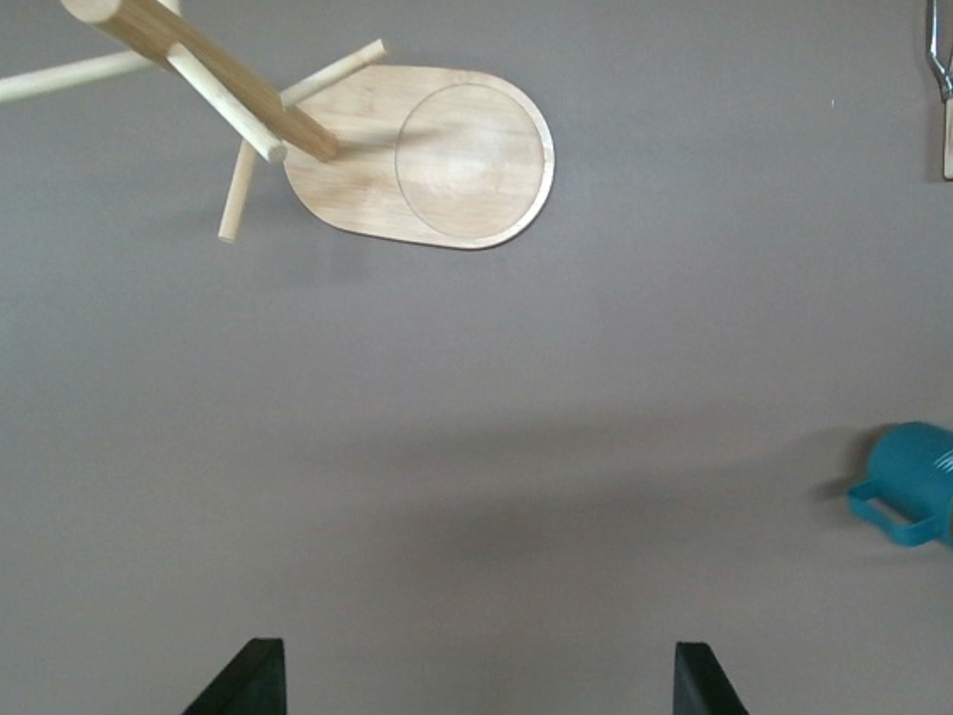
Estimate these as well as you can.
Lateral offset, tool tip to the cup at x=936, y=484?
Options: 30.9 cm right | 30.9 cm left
30.9 cm right
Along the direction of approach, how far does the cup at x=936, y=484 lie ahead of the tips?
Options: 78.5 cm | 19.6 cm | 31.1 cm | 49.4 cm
31.1 cm
